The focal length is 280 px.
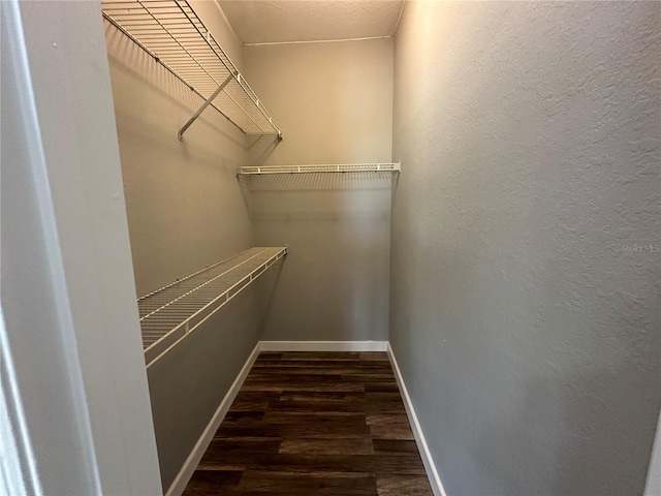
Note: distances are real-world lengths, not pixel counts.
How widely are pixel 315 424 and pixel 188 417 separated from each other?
0.70 m

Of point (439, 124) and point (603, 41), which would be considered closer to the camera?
point (603, 41)

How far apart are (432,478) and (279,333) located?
5.02 feet

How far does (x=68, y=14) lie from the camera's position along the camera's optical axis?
13.4 inches

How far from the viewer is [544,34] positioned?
1.76 ft

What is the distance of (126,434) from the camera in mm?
413

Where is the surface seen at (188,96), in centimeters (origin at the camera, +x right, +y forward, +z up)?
(-68, 134, 72)

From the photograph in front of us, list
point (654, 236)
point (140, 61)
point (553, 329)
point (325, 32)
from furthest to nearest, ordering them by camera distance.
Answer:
point (325, 32)
point (140, 61)
point (553, 329)
point (654, 236)

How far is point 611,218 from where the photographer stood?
0.41m

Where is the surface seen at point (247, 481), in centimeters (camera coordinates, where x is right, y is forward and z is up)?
(-39, 131, -109)

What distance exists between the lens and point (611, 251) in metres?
0.42

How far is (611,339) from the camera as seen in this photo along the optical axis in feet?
1.38

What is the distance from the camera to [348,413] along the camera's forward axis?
1.71m

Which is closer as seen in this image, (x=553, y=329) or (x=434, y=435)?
(x=553, y=329)

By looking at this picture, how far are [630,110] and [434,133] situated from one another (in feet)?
2.75

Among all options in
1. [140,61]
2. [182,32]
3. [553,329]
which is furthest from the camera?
[182,32]

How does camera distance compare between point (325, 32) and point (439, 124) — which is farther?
point (325, 32)

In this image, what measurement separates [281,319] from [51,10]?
2292mm

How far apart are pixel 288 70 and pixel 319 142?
22.1 inches

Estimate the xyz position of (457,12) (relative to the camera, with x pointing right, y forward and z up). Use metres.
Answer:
(0.42, 0.93, 0.78)

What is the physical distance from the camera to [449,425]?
1065mm

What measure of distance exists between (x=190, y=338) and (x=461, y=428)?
3.85ft

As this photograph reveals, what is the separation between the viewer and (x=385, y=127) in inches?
83.7
